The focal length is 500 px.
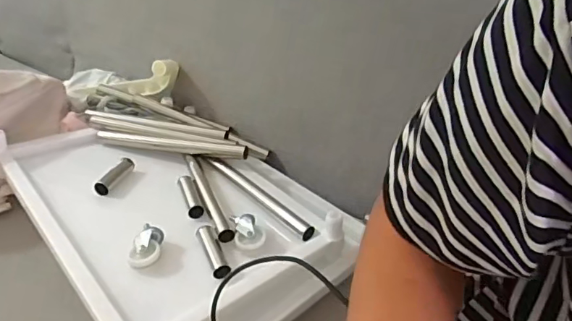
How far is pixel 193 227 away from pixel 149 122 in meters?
0.23

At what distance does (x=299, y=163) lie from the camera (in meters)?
0.79

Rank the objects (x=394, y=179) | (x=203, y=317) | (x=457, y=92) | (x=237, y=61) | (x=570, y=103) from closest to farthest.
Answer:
(x=570, y=103) → (x=457, y=92) → (x=394, y=179) → (x=203, y=317) → (x=237, y=61)

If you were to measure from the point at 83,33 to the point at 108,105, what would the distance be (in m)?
0.24

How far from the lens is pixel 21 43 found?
1.14 metres

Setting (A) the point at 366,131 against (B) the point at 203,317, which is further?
(A) the point at 366,131

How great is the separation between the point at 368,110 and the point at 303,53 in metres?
0.13

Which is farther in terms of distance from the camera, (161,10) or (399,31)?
(161,10)

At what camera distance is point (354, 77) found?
73.1 cm

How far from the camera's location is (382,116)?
0.74m

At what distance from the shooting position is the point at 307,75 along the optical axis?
74.7 cm

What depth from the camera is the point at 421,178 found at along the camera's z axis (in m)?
0.31

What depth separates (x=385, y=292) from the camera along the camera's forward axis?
0.34m

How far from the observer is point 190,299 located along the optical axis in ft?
1.74

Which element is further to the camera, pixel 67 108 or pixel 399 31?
pixel 67 108

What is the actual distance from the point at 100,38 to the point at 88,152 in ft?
0.99

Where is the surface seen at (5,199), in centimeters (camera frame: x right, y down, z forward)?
(-40.8, 5.7, 72.6)

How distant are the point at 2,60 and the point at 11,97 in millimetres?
502

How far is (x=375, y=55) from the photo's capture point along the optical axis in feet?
2.33

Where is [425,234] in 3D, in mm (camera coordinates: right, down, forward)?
(92, 49, 328)

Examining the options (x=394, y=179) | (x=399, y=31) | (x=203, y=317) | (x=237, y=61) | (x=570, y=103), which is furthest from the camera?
(x=237, y=61)

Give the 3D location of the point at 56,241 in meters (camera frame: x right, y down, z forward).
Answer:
(-0.265, 0.094, 0.578)

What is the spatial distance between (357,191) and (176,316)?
0.35 metres
